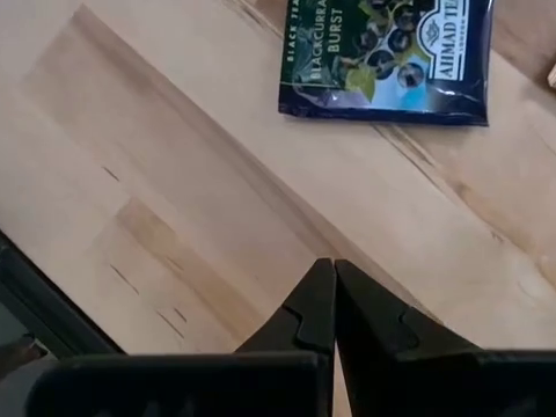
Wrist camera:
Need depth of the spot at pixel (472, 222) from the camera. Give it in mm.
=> Somewhere near 131 mm.
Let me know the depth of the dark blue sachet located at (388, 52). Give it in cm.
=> It's 13.4 cm away.
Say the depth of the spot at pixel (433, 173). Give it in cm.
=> It's 13.3 cm away.
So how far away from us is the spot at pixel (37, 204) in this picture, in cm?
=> It's about 15.8 cm away.
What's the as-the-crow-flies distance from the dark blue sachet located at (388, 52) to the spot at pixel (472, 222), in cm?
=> Around 6.9 cm, point to point.
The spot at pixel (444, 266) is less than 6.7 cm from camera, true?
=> no
